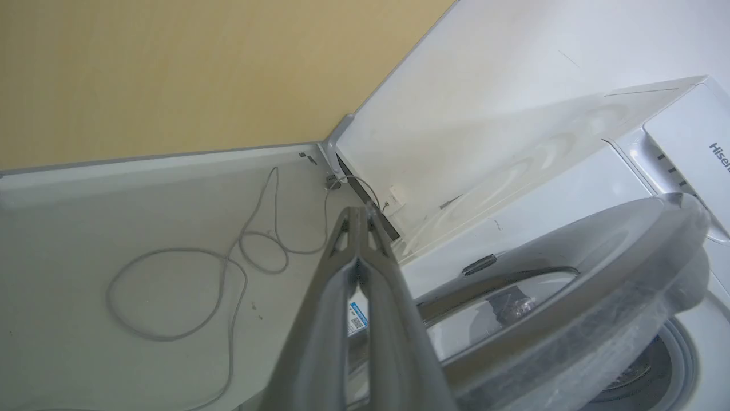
Q: Which has the larger depth value, the spot at pixel (50, 135) or the spot at pixel (189, 125)? Reply in plain English.
A: Comparing how far the spot at pixel (50, 135) and the spot at pixel (189, 125) are from the camera, the farther is the spot at pixel (189, 125).
Q: How much distance separates the camera from the spot at pixel (255, 230)? Reply in plain English.
A: The spot at pixel (255, 230) sits 806 millimetres from the camera.
Q: The spot at pixel (303, 245) is less than 1400 millimetres from camera, true?
A: yes
Q: Estimate the distance from the camera to the spot at pixel (256, 191). Reply in plain English.
A: In this image, the depth of the spot at pixel (256, 191) is roughly 887 millimetres.
Q: How far is the spot at pixel (569, 61) from me, looking through this camera? Reply in plain English.
A: The spot at pixel (569, 61) has a depth from the camera of 795 millimetres.
